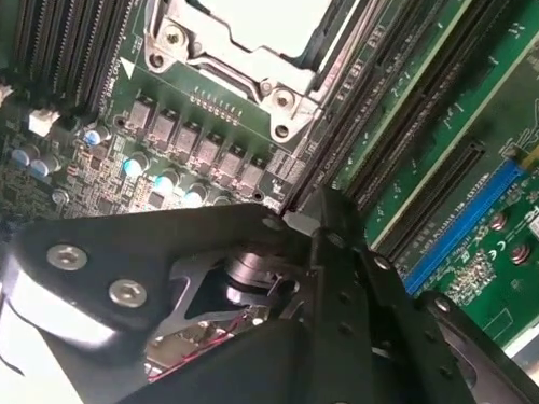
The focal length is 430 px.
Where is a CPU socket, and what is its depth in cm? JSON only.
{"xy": [274, 39], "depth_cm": 15.2}
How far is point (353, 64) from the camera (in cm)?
15.8
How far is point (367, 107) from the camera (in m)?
0.17
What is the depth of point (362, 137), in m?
0.17
